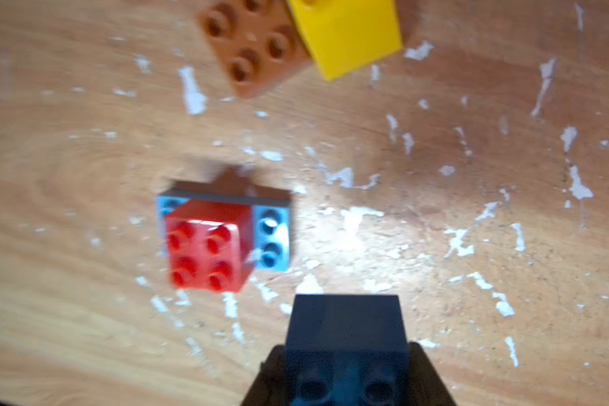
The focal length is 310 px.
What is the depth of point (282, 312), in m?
0.17
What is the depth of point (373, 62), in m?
0.13
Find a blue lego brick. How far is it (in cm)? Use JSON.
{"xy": [345, 339], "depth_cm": 8.0}
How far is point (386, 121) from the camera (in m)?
0.14
